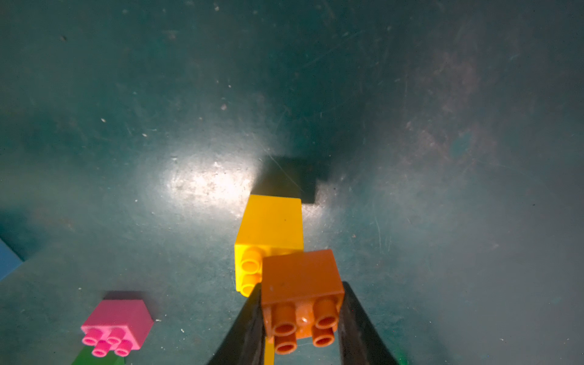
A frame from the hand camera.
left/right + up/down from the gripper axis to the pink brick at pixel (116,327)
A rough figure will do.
Move the gripper 13 cm left and 7 cm down.
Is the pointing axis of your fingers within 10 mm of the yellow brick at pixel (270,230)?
No.
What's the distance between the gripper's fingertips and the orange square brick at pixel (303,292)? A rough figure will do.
3 cm from the fingertips.
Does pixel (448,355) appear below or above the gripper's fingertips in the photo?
In the photo, pixel (448,355) is below the gripper's fingertips.
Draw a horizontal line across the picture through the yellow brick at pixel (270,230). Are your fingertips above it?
No.
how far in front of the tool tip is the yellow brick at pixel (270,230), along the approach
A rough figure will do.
Around 2 cm to go.
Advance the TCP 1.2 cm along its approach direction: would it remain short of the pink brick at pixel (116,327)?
Yes.
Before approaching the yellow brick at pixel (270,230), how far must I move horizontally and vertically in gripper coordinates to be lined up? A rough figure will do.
Shift 1 cm left and 2 cm up.
